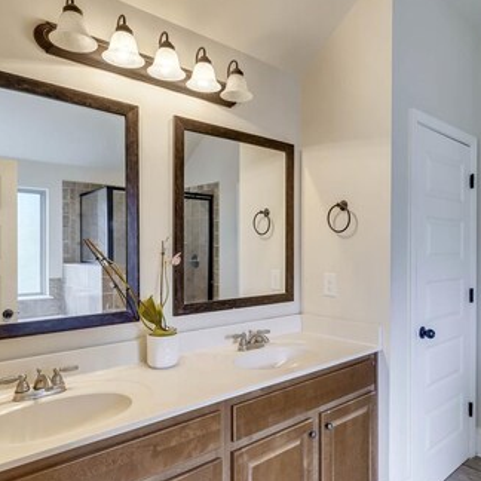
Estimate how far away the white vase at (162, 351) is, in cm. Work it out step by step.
Opposite edges: (163, 335), (163, 369)
Real size ≈ 13.9 cm
Apparent size = 369 - 335 = 34 px
Focal length ≈ 420 px
Depth = focal length × real size / apparent size = 420 × 13.9 / 34 = 171.7 cm
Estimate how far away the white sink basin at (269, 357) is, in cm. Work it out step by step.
Opposite edges: (234, 359), (303, 350)
Real size ≈ 33.9 cm
Apparent size = √((303 - 234)² + (359 - 350)²) = 70 px
Depth = focal length × real size / apparent size = 420 × 33.9 / 70 = 203.4 cm
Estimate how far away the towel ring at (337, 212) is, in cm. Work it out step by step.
Opposite edges: (340, 200), (339, 235)
Real size ≈ 18.7 cm
Apparent size = √((340 - 339)² + (235 - 200)²) = 35 px
Depth = focal length × real size / apparent size = 420 × 18.7 / 35 = 224.4 cm
